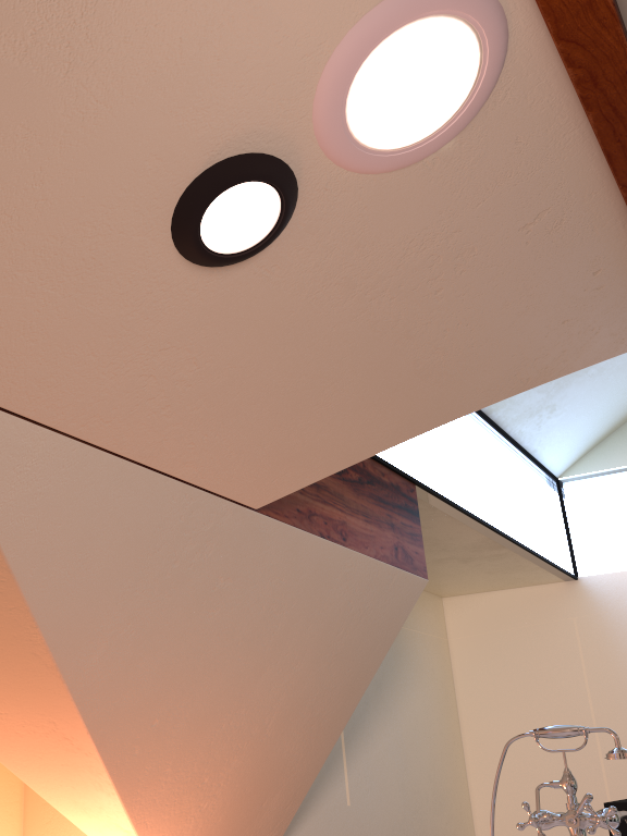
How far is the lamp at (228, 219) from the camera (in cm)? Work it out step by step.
Endpoints: (174, 209), (294, 209)
Actual span ≈ 20.4 cm
Span in the image = 294 - 174 = 120 px
Focal length ≈ 960 px
Distance = focal length × actual span / span in the image = 960 × 20.4 / 120 = 163.2 cm
